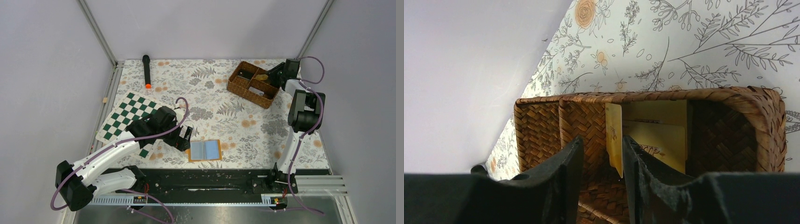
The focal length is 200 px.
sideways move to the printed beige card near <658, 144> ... Right by 47 mm.
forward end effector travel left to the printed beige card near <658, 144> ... 7 mm.
